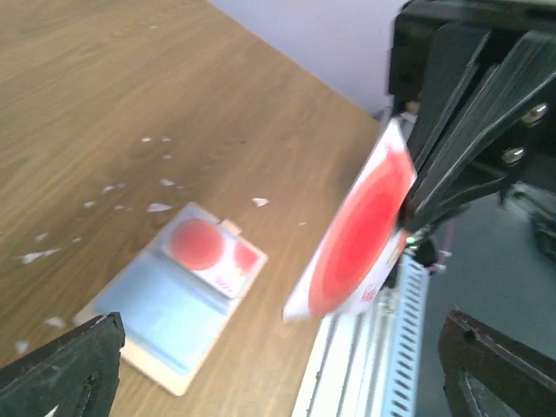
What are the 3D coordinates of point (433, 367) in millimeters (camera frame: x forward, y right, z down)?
(398, 185, 184)

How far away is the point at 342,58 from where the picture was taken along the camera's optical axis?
638 millimetres

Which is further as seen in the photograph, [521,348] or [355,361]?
[355,361]

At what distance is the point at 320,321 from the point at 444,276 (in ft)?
0.77

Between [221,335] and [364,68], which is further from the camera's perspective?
[364,68]

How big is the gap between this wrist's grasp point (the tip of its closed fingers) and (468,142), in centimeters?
8.8

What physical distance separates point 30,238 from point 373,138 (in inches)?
20.64

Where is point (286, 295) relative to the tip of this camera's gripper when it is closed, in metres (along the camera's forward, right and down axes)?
(0.268, 0.009, 0.055)

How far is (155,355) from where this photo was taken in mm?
276

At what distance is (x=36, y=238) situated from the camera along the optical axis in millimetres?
285

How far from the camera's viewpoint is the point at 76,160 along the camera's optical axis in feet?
1.11

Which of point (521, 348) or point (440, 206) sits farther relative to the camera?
point (440, 206)

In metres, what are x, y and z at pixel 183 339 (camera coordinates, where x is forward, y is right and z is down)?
(0.290, -0.079, 0.109)

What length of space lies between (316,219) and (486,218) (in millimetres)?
390

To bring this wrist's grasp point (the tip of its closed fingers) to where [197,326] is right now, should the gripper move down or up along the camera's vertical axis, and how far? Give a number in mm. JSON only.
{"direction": "down", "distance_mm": 67}

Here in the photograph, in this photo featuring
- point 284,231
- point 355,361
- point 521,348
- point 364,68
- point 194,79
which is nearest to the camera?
point 521,348

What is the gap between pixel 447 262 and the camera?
512 millimetres

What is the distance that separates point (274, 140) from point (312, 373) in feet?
1.00

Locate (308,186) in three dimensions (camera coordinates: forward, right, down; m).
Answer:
(0.468, 0.044, -0.035)

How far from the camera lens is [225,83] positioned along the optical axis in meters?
0.50

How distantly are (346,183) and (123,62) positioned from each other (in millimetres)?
344

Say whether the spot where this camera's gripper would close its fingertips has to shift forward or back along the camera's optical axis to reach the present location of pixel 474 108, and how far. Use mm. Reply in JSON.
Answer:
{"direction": "forward", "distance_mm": 21}

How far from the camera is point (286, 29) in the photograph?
2.089 ft

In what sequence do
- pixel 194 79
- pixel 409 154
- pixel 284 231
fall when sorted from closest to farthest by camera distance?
1. pixel 409 154
2. pixel 284 231
3. pixel 194 79

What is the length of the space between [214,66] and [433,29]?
43.1 cm

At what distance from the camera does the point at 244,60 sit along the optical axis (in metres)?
0.56

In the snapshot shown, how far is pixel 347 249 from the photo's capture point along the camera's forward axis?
9.3 centimetres
